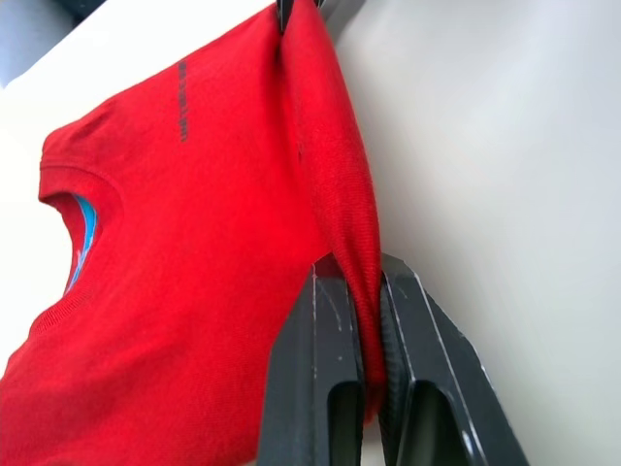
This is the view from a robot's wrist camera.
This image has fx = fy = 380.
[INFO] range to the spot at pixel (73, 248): 20.5 cm
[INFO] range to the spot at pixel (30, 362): 15.0 cm
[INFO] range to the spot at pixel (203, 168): 15.4 cm
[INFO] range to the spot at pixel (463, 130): 14.5 cm
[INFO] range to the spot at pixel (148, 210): 16.5 cm
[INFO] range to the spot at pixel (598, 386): 8.7 cm
